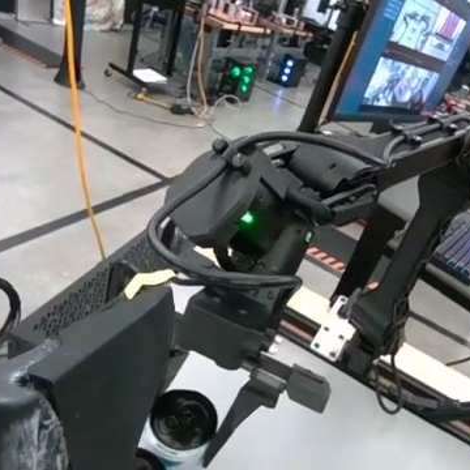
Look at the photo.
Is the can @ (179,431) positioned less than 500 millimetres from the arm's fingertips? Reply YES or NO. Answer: YES
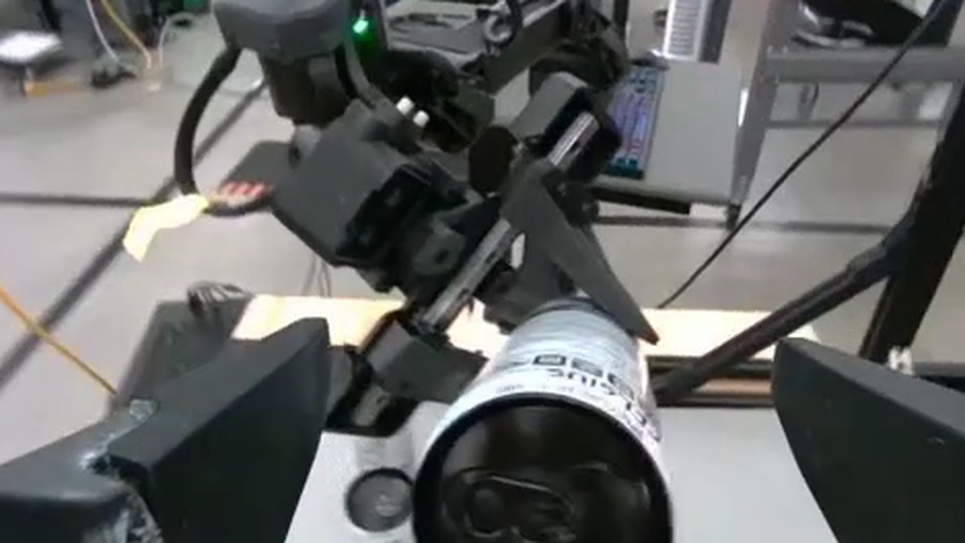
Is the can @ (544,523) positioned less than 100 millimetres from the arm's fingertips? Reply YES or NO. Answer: YES
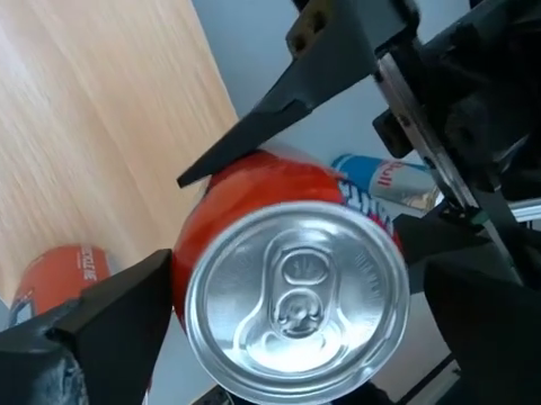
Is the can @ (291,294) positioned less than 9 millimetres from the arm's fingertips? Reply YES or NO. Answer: NO
